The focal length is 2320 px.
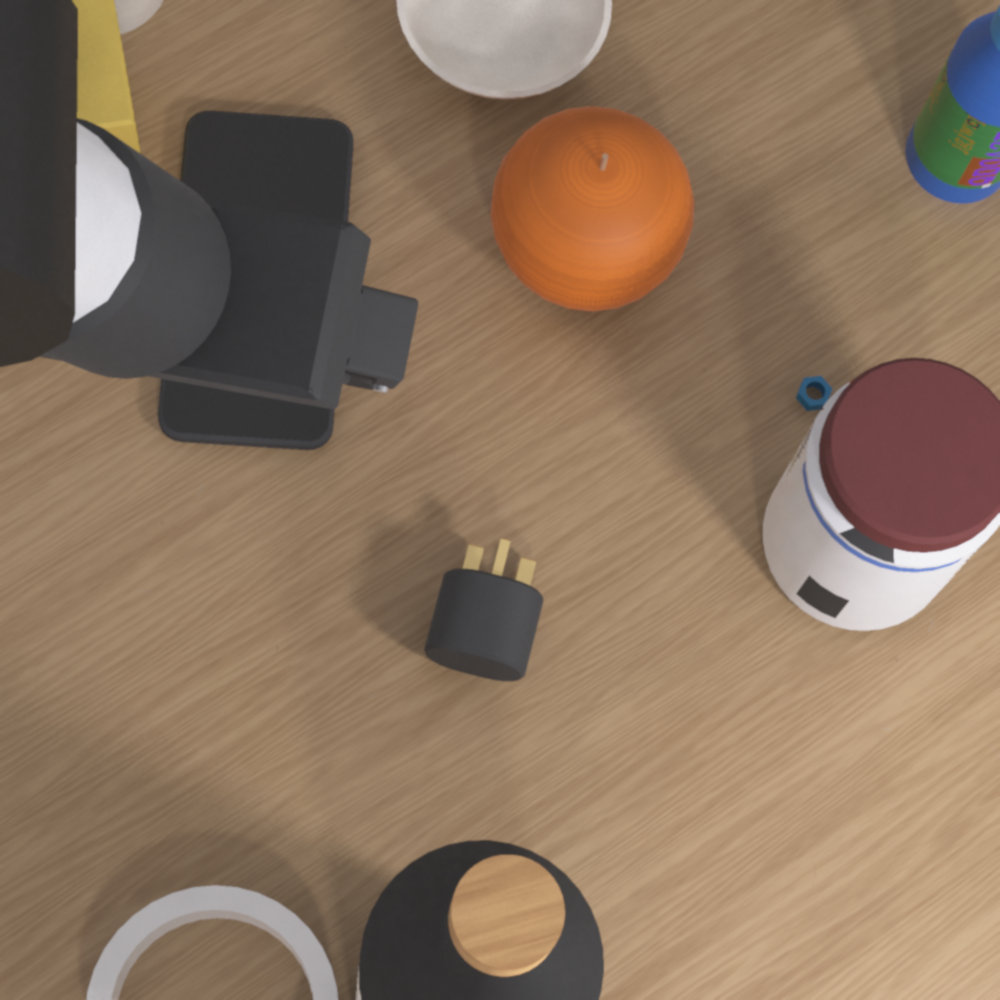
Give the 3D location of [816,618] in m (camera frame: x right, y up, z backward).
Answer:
(0.129, -0.048, -0.949)

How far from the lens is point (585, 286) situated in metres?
0.940

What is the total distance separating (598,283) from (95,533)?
0.228 metres

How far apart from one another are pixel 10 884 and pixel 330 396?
334 millimetres

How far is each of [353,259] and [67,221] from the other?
149 mm

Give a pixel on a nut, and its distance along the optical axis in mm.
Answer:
[820, 386], 983 mm

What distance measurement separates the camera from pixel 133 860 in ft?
2.978

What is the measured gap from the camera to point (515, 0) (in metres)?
1.030

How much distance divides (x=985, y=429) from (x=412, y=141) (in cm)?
29.6

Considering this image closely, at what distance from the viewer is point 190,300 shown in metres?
0.625

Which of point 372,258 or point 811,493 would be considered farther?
point 372,258

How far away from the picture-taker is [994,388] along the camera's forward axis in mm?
993

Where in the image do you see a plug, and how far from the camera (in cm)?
(485,618), 91.0 cm

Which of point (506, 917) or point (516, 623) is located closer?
point (506, 917)

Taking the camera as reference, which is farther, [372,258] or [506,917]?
[372,258]

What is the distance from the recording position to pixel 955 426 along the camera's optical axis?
85.6cm

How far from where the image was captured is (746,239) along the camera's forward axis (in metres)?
1.006

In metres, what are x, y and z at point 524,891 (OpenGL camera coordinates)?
(0.006, -0.103, -0.613)

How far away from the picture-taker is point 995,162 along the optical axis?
0.980 m
